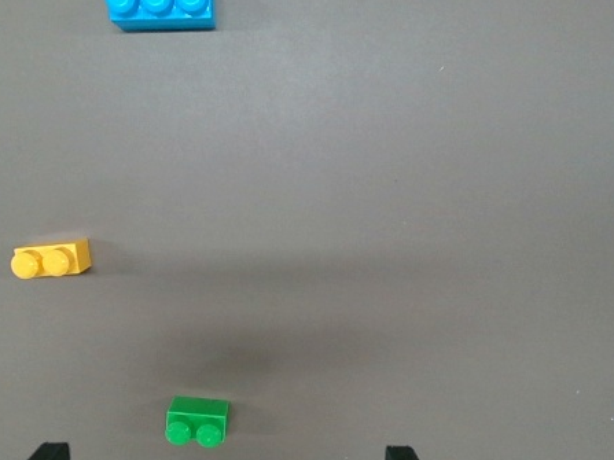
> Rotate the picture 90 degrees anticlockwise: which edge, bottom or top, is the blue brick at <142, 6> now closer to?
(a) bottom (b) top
a
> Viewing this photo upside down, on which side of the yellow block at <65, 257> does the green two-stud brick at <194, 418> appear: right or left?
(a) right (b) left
b
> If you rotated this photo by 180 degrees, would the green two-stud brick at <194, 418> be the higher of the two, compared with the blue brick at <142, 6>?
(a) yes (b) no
a
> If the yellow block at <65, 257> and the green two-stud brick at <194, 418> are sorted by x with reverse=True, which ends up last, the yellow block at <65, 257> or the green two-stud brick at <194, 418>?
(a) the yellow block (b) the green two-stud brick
a
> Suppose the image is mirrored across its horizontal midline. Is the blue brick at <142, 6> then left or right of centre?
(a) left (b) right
a
